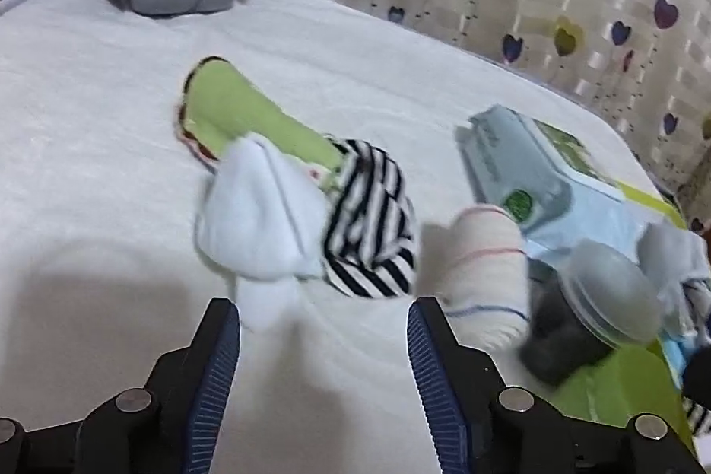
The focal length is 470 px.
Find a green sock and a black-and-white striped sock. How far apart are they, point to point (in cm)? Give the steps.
Green sock: pixel (237, 116), depth ≈ 24.4 cm
Black-and-white striped sock: pixel (372, 223), depth ≈ 22.7 cm
Offset across the image ≈ 8.8 cm
Depth offset = 24.4 − 22.7 = 1.7 cm
Distance = √(offset across the image² + depth offset²) = √(8.8² + 1.7²) = 9.0 cm
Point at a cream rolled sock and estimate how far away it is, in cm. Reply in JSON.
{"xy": [482, 272], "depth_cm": 21.3}
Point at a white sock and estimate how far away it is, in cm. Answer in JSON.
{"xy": [256, 230], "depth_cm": 18.5}
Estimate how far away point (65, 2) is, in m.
0.38
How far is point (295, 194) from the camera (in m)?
0.19
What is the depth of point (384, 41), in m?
0.52
